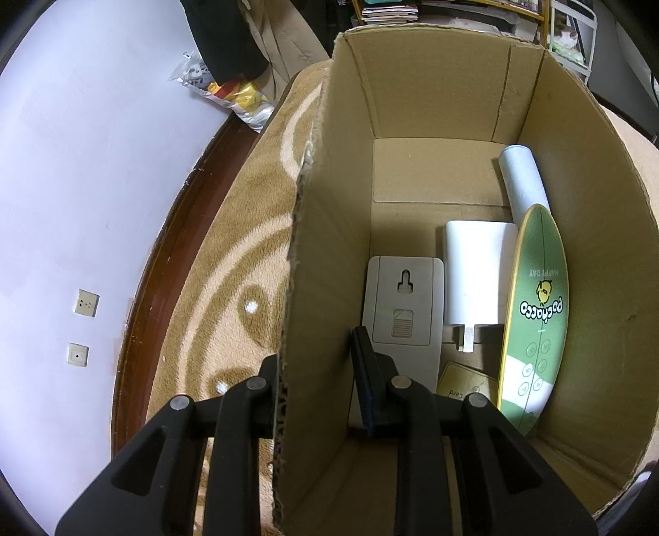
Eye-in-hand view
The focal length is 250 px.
Taking 0.06 m as the threshold, is the pale blue cylinder near [523, 181] beyond it from the camera? Yes or no?
Yes
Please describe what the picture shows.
A black gripper reaches into an open cardboard box holding white plastic devices, a pale blue cylinder and a green surfboard-shaped object, with a tan patterned textile and a white wall beside it.
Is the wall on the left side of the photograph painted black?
No, it is white.
How far does the camera sit from pixel [404, 448]? Roughly is fine.
About 0.05 m.
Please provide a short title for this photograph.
Gripper Above Items in a Cardboard Box
